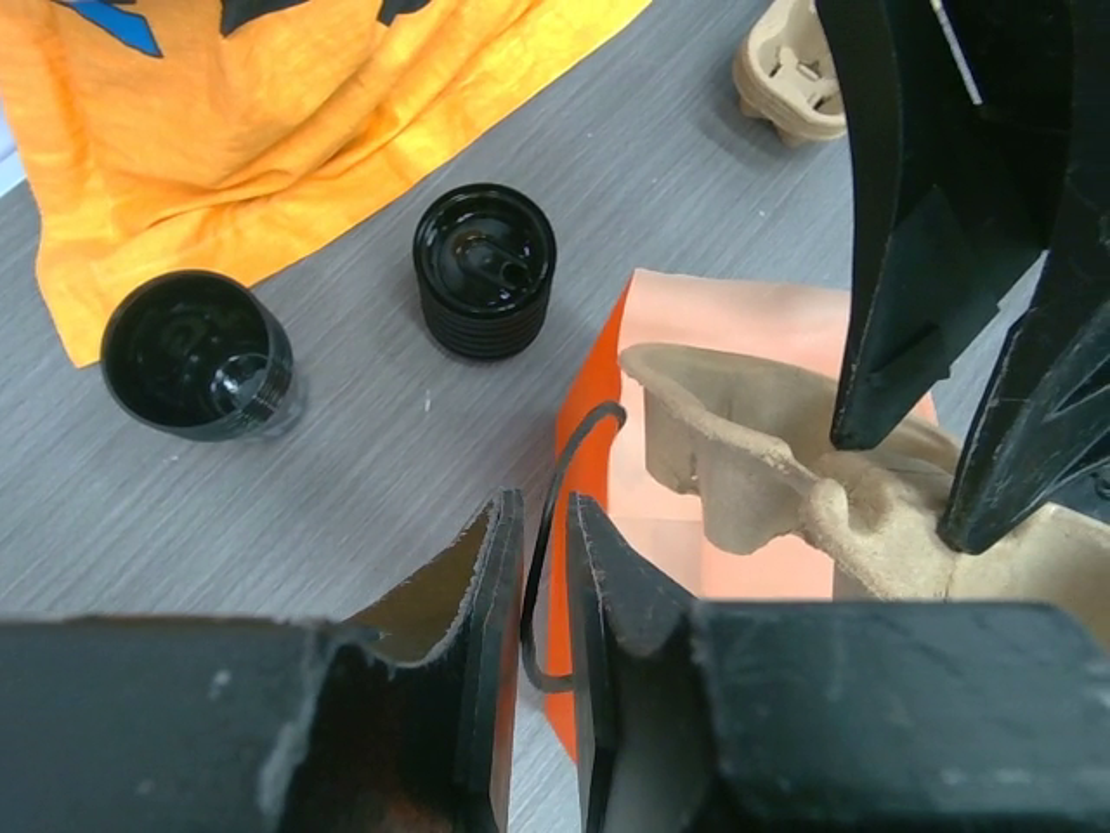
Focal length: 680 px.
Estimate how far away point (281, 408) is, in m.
0.405
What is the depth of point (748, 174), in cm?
55.8
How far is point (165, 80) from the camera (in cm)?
40.3
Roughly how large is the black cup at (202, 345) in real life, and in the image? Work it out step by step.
Real size ~ 9.2 cm
Endpoints: (202, 271), (202, 439)
Apparent size = 439 - 271 = 168 px
